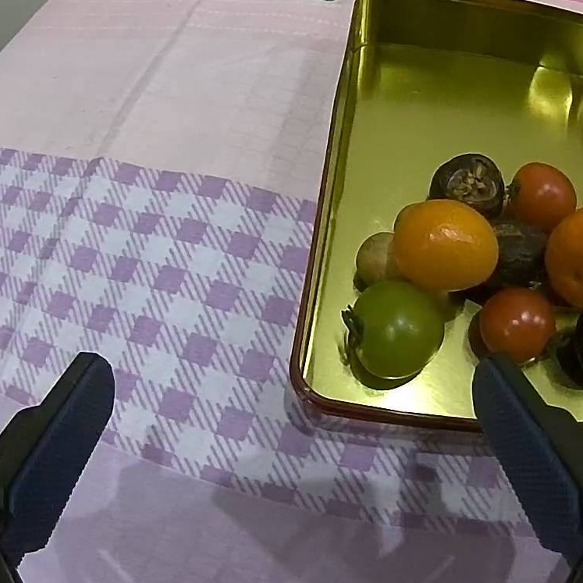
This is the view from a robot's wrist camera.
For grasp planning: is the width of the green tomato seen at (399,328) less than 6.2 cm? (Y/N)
Y

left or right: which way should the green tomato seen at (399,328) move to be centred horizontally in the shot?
left

